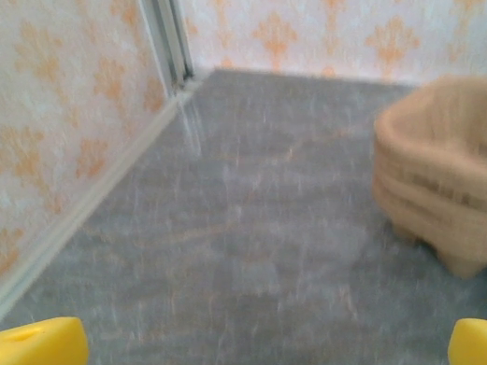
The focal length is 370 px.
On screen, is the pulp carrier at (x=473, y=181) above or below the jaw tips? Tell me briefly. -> In the frame, the pulp carrier at (x=473, y=181) is above the jaw tips.
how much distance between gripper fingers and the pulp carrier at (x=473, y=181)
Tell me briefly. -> Approximately 13.6 cm.
